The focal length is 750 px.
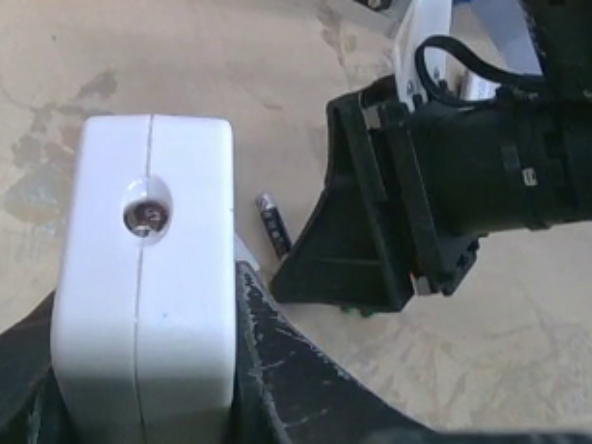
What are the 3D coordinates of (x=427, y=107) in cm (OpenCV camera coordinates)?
(5.8, -5.2, 34.2)

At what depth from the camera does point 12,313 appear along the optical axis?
11.81 inches

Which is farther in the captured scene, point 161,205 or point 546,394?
point 546,394

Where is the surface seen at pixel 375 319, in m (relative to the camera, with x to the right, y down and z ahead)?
(0.045, 0.057, 0.459)

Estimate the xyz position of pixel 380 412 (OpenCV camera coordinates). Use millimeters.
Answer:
(8, 19, 80)

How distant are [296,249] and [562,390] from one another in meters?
0.28

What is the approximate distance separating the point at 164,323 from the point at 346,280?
297 mm

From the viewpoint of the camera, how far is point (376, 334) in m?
0.46

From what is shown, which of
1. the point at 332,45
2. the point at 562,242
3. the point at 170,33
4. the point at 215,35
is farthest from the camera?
the point at 562,242

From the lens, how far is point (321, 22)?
586mm

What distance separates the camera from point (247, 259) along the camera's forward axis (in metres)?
0.40

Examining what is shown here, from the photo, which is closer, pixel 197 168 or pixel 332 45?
pixel 197 168

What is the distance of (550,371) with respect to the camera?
1.865 ft

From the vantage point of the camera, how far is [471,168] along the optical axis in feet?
1.07

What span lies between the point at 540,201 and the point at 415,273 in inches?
2.55

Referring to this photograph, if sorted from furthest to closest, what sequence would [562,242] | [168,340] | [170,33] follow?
[562,242] > [170,33] > [168,340]

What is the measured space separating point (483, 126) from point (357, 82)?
266mm

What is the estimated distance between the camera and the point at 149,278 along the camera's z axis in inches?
3.11

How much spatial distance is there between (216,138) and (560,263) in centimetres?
62.0

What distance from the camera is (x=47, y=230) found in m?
0.33

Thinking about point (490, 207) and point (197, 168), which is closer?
point (197, 168)

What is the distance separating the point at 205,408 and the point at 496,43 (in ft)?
2.69

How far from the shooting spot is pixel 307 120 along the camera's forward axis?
0.51m
